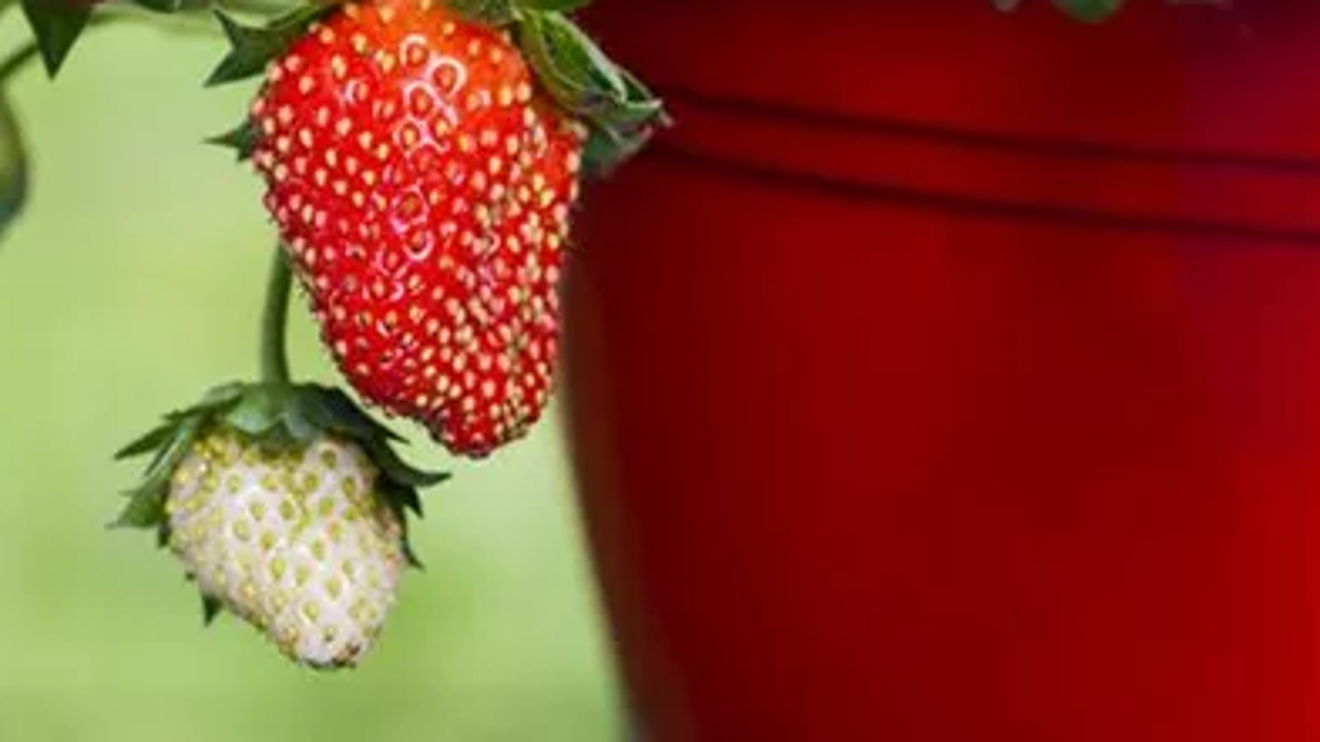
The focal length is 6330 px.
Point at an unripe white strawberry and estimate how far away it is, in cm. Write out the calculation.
Pixel: (290, 542)
Edges: (189, 451), (384, 619)
Apparent size = √((384 − 189)² + (619 − 451)²) = 257 px
True size ≈ 2.2 cm
Depth = focal length × true size / apparent size = 6330 × 2.2 / 257 = 54.2 cm
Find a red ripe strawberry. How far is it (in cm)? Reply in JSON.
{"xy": [424, 209], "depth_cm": 52.9}
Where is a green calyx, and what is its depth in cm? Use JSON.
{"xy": [471, 1], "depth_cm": 53.1}
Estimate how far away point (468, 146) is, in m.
0.53
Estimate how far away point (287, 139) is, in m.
0.53
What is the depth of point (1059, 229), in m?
0.57
